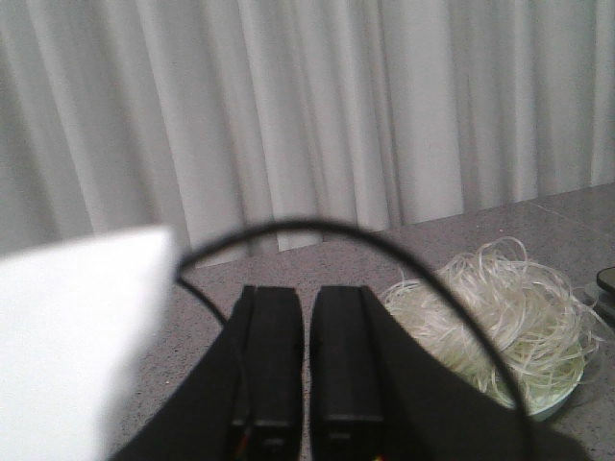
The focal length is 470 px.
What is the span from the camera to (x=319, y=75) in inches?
28.06

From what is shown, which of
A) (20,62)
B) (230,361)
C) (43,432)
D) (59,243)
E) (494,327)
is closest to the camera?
(230,361)

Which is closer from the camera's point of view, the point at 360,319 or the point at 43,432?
the point at 360,319

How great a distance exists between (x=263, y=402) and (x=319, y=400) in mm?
11

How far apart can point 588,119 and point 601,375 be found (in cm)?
53.5

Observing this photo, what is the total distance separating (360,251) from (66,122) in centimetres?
44.7

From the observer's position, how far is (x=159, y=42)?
643 mm

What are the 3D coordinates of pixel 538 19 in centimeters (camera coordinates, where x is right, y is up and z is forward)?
(35.6, 29.3, 73.5)

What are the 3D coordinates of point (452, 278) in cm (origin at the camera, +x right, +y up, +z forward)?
(11.9, -5.7, 39.2)

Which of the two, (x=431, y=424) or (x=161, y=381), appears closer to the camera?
(x=431, y=424)

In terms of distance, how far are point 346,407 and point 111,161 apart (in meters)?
0.68

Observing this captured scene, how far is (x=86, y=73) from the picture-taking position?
2.139ft

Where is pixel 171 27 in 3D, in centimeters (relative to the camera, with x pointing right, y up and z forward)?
(-18.6, 24.8, 64.5)

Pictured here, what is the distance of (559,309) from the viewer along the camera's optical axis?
35.7 cm

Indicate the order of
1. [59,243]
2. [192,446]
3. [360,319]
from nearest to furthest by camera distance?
[192,446], [360,319], [59,243]

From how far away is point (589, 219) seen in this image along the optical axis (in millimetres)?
667

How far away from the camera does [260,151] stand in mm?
721

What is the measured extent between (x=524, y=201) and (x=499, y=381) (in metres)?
0.50

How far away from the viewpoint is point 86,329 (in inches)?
9.18

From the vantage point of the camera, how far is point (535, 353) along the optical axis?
0.34 m

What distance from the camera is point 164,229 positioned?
0.74 m

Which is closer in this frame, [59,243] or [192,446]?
[192,446]

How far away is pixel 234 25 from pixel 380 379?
26.22 inches
